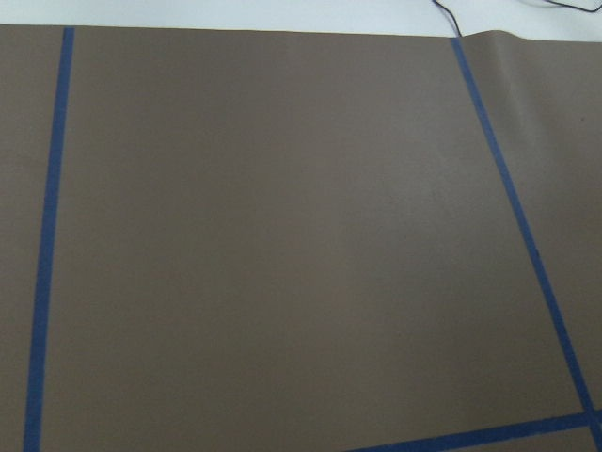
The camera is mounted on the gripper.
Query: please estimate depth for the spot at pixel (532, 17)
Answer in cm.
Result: 69.6
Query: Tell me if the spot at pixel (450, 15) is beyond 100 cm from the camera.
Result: nope
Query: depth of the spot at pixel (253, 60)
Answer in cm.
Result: 43.0
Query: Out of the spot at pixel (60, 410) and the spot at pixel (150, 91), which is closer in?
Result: spot at pixel (60, 410)
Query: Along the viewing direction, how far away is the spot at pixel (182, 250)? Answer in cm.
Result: 34.1
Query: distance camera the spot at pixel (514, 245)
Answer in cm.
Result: 39.0
